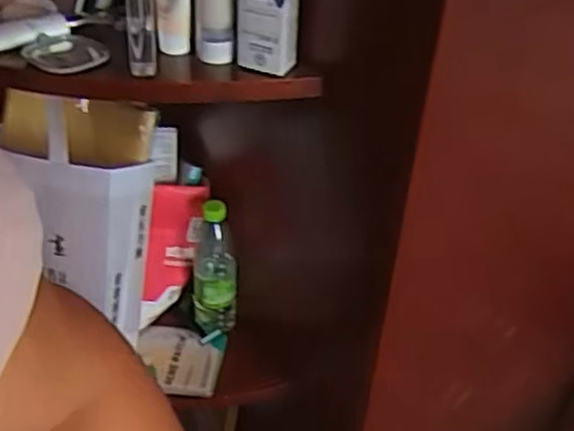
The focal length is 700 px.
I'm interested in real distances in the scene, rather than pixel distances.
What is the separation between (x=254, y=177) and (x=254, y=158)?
0.109 ft

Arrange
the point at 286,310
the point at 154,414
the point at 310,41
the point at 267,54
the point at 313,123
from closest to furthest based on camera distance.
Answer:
1. the point at 154,414
2. the point at 267,54
3. the point at 310,41
4. the point at 313,123
5. the point at 286,310

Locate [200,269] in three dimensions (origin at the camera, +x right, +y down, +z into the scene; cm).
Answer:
(-12.7, 7.9, 104.3)

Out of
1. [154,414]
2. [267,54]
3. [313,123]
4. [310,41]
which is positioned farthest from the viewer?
[313,123]

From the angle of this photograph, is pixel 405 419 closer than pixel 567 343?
Yes

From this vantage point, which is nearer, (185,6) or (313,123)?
(185,6)

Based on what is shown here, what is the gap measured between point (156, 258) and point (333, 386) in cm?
33.8

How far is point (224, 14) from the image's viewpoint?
0.71 m

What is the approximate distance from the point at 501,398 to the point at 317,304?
1.167ft

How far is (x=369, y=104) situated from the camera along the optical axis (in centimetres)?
89.1

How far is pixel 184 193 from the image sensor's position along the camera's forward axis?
100.5cm

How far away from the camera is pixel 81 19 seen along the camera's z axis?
2.562ft

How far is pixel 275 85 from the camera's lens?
2.311ft

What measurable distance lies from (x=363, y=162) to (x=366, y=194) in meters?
0.06

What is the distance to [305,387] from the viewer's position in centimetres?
109.2

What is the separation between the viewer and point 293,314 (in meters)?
1.09

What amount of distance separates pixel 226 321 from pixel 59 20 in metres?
0.52

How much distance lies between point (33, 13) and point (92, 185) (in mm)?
211

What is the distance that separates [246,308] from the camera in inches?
43.28

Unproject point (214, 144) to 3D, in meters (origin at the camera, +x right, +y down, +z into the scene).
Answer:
(-0.106, -0.105, 1.040)

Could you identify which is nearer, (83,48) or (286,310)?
(83,48)

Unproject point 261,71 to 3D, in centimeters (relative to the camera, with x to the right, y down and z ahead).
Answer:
(-2.6, -15.0, 73.2)

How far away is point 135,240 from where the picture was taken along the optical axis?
94.1 cm
